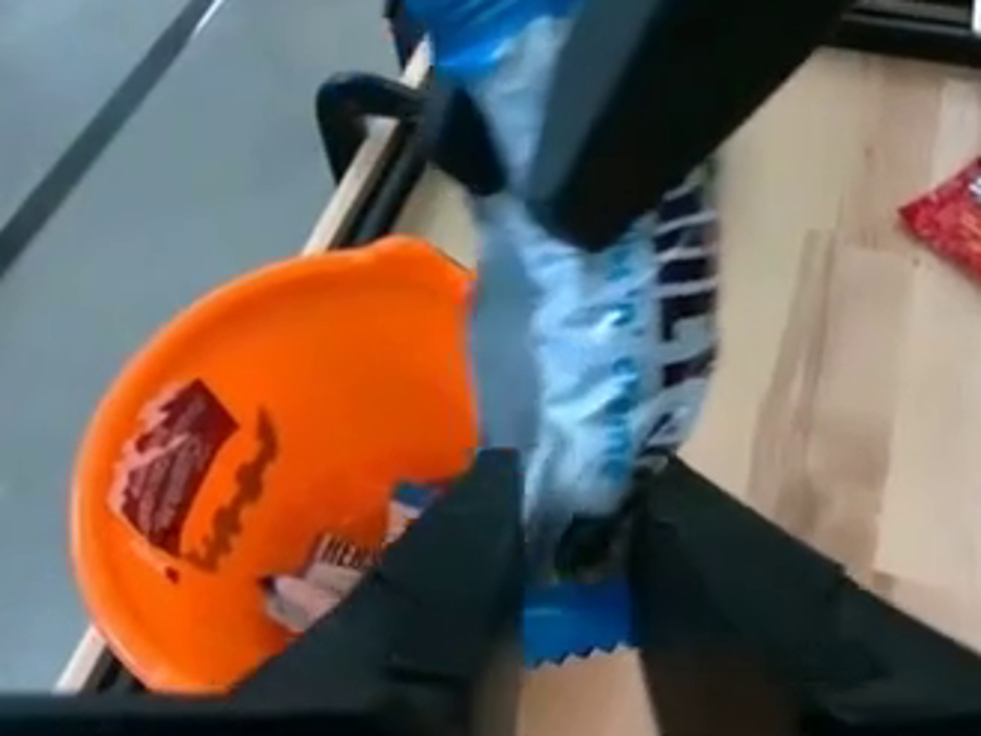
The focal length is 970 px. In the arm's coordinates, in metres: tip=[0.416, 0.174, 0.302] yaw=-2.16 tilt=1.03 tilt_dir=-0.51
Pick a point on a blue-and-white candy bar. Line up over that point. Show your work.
Blue-and-white candy bar: pixel (603, 347)
Spot straight below the gripper: (574, 494)
Error right in the image: about 0.004 m
Error up in the image: about 0.004 m
Image right, in the arm's axes = (cos(yaw), sin(yaw)) = (cos(-2.16), sin(-2.16)) = (-0.556, -0.831)
Image up, in the arm's axes = (-sin(yaw), cos(yaw)) = (0.831, -0.556)
Move = error right * image right + error up * image up = 0.004 * (-0.556, -0.831) + 0.004 * (0.831, -0.556) = (0.001, -0.006) m
New position = tip + move = (0.416, 0.174) + (0.001, -0.006) = (0.417, 0.168) m
Length of the move = sqrt(0.001^2 + (-0.006)^2) = 0.006 m
Already lined up (within 0.02 m)? 0.006 < 0.02, so yes
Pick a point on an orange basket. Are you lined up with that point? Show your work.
Orange basket: pixel (269, 466)
Spot straight below the gripper: (574, 494)
Error right in the image: about -0.131 m
Error up in the image: about 0.152 m
Image right, in the arm's axes = (cos(yaw), sin(yaw)) = (cos(-2.16), sin(-2.16)) = (-0.556, -0.831)
Image up, in the arm's axes = (-sin(yaw), cos(yaw)) = (0.831, -0.556)
Move = error right * image right + error up * image up = -0.131 * (-0.556, -0.831) + 0.152 * (0.831, -0.556) = (0.199, 0.024) m
New position = tip + move = (0.416, 0.174) + (0.199, 0.024) = (0.615, 0.198) m
Length of the move = sqrt(0.199^2 + 0.024^2) = 0.200 m
Lined up (within 0.02 m)? 0.200 >= 0.02, so no
